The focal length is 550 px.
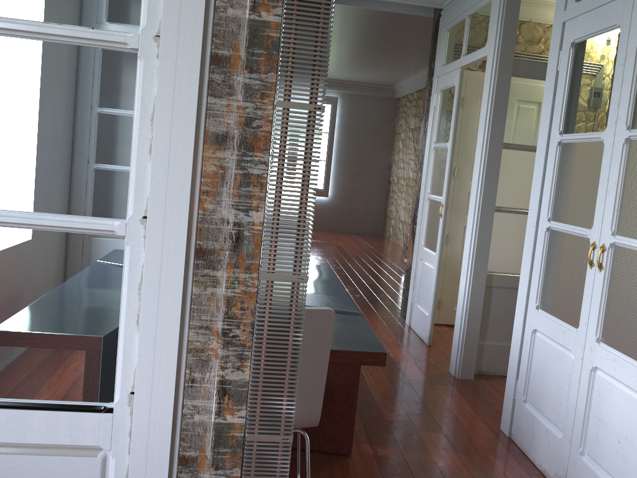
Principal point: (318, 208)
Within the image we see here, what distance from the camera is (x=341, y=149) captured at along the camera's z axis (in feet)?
36.2

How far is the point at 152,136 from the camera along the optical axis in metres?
1.27

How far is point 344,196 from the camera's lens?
11.1 m

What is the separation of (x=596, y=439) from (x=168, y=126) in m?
2.12

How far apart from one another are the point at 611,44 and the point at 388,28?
14.2 ft

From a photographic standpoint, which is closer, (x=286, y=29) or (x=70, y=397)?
(x=286, y=29)

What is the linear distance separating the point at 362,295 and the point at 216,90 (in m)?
4.80

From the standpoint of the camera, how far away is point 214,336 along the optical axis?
1.31 meters

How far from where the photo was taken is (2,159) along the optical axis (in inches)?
49.5

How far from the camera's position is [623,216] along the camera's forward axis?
223cm

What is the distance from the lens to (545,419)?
8.72 ft

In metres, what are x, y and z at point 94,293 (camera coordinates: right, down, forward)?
(-0.53, 0.20, 1.31)

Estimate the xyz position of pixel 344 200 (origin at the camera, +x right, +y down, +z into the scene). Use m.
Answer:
(0.52, -0.16, 11.15)

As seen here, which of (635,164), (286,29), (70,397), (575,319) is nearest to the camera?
(286,29)

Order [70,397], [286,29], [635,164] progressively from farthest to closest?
1. [635,164]
2. [70,397]
3. [286,29]

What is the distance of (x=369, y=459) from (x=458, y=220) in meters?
2.76

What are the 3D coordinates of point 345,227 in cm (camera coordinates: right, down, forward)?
(55, 39, 1121)

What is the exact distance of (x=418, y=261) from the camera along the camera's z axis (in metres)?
4.80

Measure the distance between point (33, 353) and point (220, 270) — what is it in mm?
487

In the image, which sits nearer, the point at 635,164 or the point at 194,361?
the point at 194,361

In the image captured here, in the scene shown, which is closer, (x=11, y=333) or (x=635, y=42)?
(x=11, y=333)

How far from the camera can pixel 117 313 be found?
1.32 m

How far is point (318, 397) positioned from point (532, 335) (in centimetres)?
150
